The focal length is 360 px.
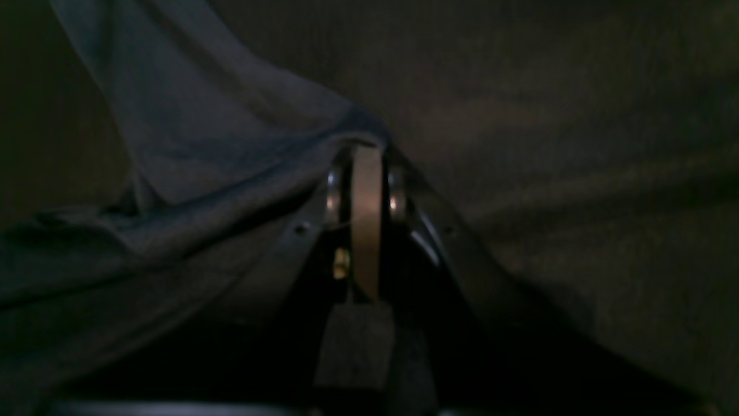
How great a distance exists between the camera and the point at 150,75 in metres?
0.217

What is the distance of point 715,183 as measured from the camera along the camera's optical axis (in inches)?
5.88

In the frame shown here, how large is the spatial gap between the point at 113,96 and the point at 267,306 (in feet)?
0.760

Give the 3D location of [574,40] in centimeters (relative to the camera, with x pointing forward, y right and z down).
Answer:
(17.1, 10.1, -8.2)

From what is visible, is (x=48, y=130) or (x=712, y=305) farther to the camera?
(x=48, y=130)

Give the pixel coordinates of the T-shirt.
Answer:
(185, 145)

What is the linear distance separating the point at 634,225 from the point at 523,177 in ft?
0.168

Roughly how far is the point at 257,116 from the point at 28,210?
18.3 cm

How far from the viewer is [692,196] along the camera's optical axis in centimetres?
15.1

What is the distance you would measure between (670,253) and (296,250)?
164 millimetres

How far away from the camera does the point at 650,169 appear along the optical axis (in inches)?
6.15

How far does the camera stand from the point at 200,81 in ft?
0.675

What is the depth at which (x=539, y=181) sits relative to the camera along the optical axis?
0.550 feet

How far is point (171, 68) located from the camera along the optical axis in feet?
0.700

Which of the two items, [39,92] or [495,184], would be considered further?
[39,92]

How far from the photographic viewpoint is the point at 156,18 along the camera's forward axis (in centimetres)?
22.2

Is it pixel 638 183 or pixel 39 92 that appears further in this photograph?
pixel 39 92

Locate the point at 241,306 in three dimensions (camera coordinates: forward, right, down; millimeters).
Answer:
(61, -22, 17)
